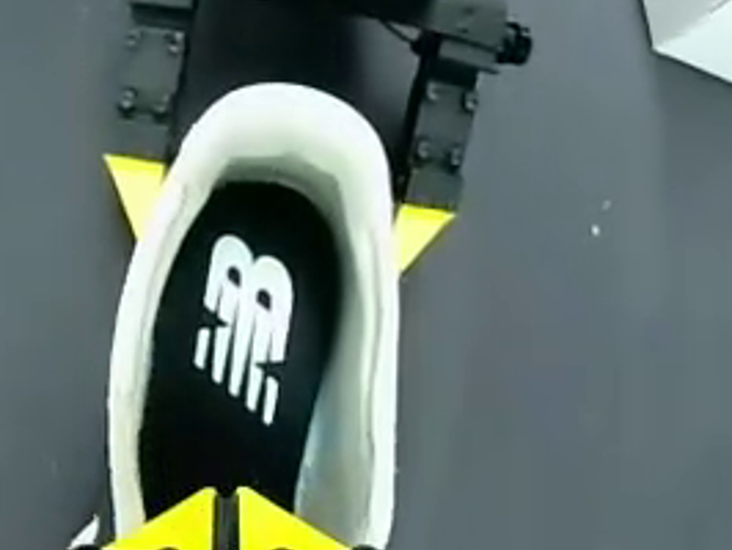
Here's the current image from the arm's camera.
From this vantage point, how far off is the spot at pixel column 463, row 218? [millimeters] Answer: 253 mm
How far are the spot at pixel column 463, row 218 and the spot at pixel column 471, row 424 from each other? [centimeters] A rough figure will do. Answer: 9 cm
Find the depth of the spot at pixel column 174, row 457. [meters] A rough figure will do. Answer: 0.18 m
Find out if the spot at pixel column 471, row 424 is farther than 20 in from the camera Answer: No
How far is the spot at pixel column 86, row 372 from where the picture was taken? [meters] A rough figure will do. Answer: 0.21 m
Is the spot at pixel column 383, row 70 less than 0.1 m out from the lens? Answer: No
